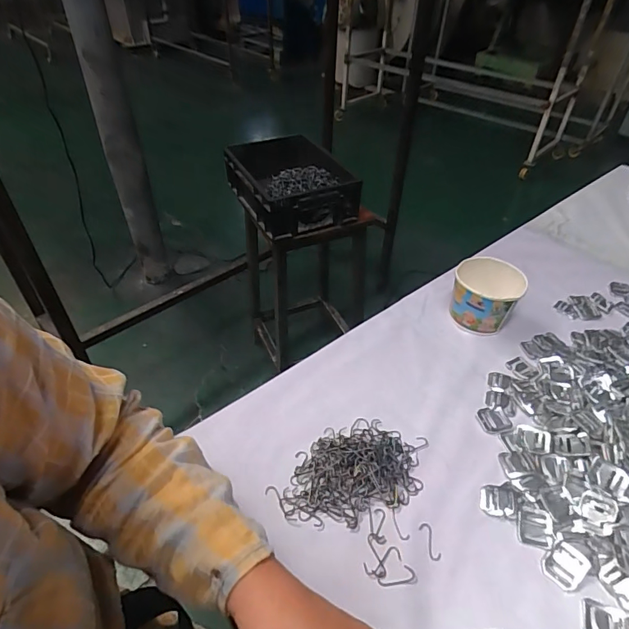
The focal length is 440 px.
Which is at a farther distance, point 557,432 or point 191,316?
point 191,316

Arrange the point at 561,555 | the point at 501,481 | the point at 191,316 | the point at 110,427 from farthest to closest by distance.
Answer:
the point at 191,316 → the point at 501,481 → the point at 561,555 → the point at 110,427

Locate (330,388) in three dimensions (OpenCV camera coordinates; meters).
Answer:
(0.020, 0.091, 0.537)

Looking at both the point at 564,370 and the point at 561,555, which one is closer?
the point at 561,555

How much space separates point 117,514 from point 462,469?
13.25 inches

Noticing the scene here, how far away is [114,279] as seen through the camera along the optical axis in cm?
185.5

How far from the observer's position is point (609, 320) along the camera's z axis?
631 millimetres

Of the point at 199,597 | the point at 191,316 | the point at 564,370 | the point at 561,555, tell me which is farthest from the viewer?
the point at 191,316

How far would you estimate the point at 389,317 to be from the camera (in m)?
0.637

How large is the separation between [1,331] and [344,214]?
36.91 inches

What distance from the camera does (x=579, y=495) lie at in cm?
43.6

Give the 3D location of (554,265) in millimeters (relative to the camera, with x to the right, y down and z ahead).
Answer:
(402, -81, 730)

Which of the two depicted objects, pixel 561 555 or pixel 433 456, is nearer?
pixel 561 555

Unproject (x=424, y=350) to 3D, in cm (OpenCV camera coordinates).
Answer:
(14.8, 4.9, 58.7)

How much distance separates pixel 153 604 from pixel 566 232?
0.850 metres

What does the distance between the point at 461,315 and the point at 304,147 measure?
773 millimetres

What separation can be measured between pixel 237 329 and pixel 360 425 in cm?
118.0

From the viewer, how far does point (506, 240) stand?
78.8 cm

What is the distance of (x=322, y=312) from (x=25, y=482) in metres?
1.402

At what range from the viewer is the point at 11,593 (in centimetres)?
19.9

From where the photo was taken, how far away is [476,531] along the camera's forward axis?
0.418 m

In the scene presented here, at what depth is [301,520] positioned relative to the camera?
1.373 ft

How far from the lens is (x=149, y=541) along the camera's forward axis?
283mm
